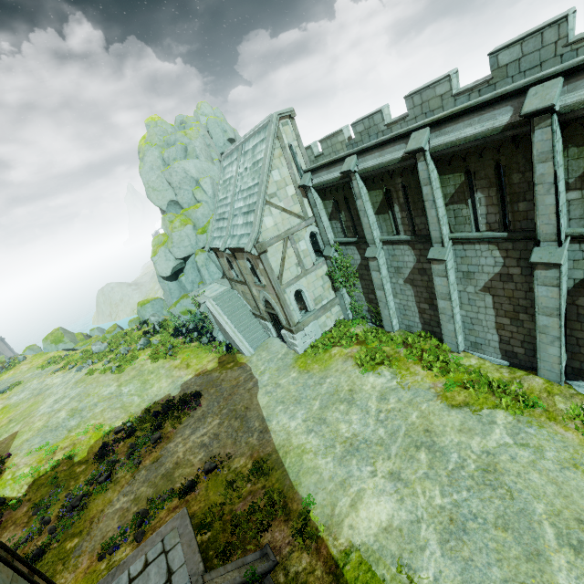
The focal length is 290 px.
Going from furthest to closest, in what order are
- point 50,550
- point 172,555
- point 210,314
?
1. point 210,314
2. point 50,550
3. point 172,555

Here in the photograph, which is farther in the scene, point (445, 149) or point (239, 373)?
point (239, 373)

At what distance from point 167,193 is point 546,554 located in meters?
34.4

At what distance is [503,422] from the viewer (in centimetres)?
1010

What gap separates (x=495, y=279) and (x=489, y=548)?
8.61 meters

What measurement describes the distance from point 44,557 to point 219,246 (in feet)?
58.2

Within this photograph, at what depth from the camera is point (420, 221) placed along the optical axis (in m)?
13.0

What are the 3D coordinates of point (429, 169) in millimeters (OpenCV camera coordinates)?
(5210, -4656, 11078)

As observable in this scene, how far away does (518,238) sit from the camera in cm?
1018

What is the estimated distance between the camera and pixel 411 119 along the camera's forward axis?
47.9ft

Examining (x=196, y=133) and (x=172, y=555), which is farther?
(x=196, y=133)

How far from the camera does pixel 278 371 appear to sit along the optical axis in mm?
18188

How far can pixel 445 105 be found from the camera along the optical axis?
43.0 ft

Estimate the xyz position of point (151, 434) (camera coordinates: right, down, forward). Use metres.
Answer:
(-8.34, 8.44, 17.27)

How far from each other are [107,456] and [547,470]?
2059 cm

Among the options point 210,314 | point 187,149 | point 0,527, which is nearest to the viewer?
point 0,527

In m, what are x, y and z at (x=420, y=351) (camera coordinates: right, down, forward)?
(6.39, 2.98, 14.56)

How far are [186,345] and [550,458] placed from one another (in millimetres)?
24539

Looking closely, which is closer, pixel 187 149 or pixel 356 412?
pixel 356 412

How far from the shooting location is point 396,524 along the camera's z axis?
8.65 m

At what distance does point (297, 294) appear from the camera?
23203 mm

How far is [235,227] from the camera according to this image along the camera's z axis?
754 inches

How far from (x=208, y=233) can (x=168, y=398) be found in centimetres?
1571
